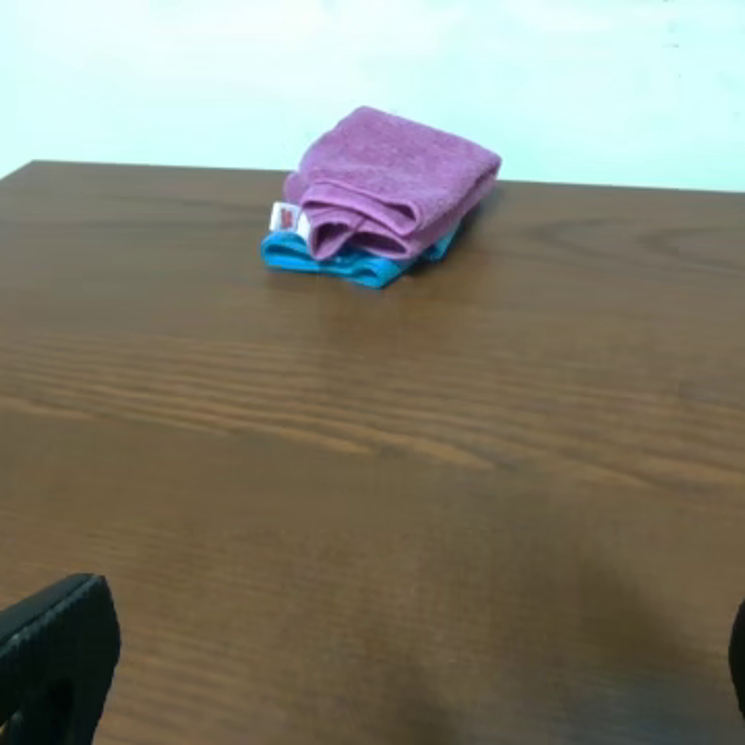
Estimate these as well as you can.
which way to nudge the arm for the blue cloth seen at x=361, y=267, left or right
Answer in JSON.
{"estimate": "left"}
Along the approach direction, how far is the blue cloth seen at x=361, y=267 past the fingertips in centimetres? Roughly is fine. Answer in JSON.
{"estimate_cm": 38}
